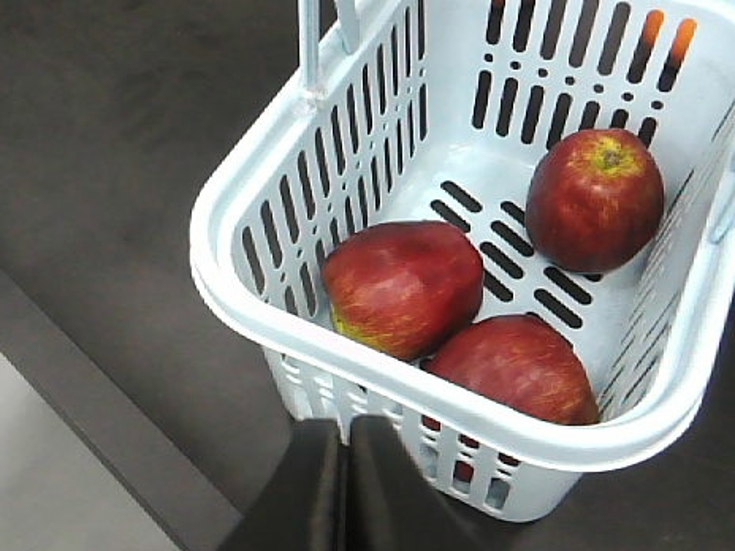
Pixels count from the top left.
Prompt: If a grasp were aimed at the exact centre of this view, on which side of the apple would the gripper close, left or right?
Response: left

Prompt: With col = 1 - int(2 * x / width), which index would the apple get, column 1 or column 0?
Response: column 0

